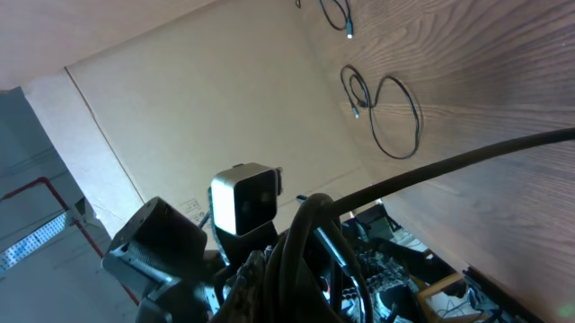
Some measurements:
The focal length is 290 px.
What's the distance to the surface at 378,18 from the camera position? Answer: roughly 0.46 m
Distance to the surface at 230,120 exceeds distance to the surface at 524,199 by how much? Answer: roughly 0.51 m
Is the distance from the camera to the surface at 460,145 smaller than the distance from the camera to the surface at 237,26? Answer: yep
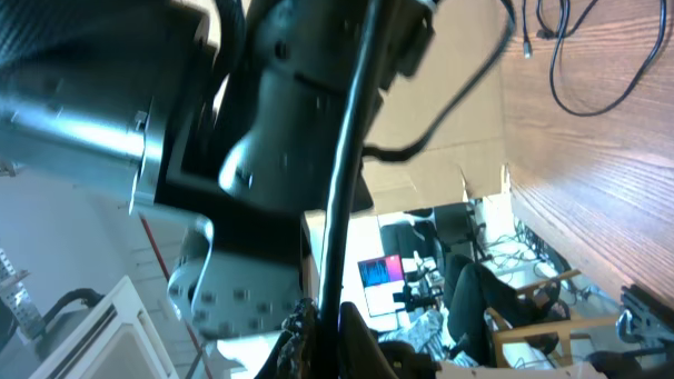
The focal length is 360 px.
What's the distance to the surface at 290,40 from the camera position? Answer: roughly 0.10 m
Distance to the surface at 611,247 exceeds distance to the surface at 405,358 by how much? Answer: roughly 0.21 m
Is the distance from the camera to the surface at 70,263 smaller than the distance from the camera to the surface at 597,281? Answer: nope
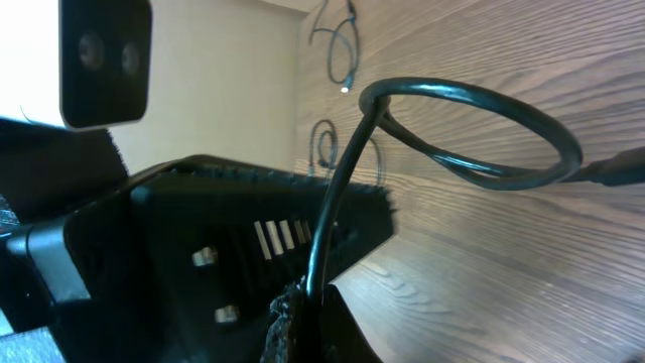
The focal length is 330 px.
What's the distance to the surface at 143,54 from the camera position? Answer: roughly 0.11 m
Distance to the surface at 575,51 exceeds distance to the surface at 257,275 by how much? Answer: roughly 0.18 m
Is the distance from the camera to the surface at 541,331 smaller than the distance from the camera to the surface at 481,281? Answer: yep
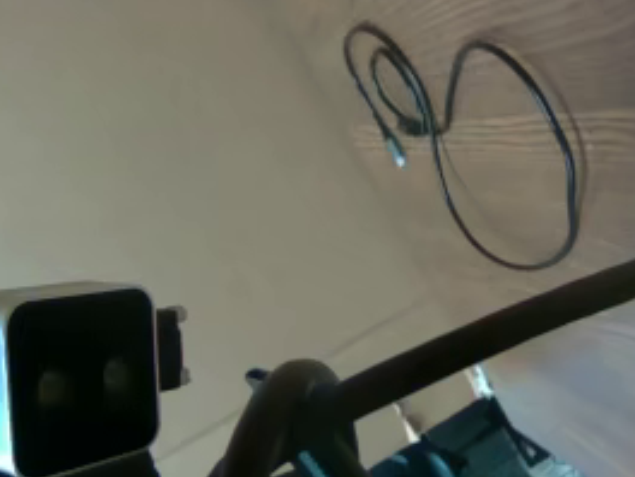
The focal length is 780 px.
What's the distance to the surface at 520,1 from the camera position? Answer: roughly 0.46 m
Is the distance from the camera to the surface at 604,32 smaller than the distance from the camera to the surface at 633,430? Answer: yep
